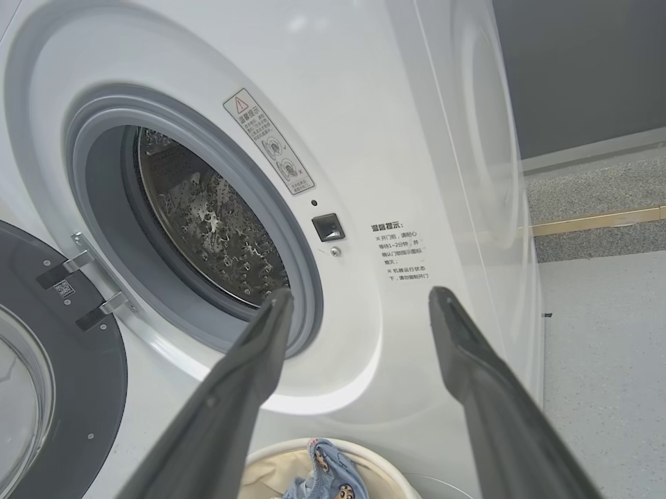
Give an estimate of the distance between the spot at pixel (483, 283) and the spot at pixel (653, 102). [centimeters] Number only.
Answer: 104.9
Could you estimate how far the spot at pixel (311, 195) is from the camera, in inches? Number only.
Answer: 10.6
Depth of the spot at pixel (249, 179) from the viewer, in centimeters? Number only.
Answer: 28.6
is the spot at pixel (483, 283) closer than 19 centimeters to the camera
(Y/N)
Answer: N
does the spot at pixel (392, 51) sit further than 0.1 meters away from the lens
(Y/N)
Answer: Y
